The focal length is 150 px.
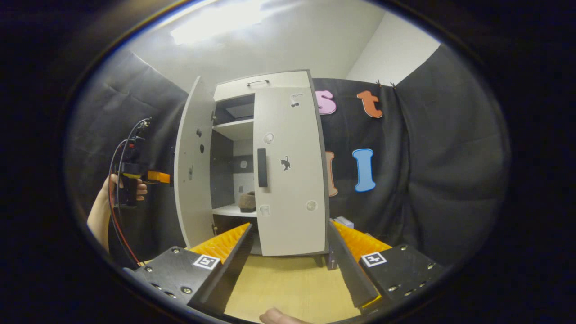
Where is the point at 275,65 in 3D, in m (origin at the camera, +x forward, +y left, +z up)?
(1.581, 0.191, 1.607)

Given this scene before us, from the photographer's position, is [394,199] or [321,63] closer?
[394,199]

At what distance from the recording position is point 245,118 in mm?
866

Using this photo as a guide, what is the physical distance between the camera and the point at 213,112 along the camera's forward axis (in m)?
0.604

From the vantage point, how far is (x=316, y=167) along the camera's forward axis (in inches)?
20.13

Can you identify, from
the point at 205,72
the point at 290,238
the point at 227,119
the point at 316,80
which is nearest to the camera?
the point at 290,238

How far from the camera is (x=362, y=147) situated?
0.884m

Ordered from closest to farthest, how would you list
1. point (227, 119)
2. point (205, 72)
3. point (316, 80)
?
1. point (227, 119)
2. point (316, 80)
3. point (205, 72)

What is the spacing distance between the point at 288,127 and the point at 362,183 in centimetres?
67.8

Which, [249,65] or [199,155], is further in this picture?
[249,65]

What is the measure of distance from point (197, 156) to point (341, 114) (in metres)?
0.920

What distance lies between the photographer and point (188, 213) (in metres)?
0.390

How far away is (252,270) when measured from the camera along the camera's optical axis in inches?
18.44

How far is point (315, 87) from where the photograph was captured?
0.936 m

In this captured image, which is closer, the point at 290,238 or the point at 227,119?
the point at 290,238

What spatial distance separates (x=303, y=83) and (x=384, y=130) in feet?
2.359

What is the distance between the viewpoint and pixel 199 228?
0.432 m

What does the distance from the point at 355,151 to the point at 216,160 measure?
2.773 feet

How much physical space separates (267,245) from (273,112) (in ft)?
1.907

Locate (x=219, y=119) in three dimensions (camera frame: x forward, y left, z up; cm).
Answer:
(67.2, 36.8, 28.1)

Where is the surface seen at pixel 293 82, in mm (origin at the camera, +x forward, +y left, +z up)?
(609, -23, 467)

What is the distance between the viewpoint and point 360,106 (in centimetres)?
90.6

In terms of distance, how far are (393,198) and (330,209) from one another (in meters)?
0.514
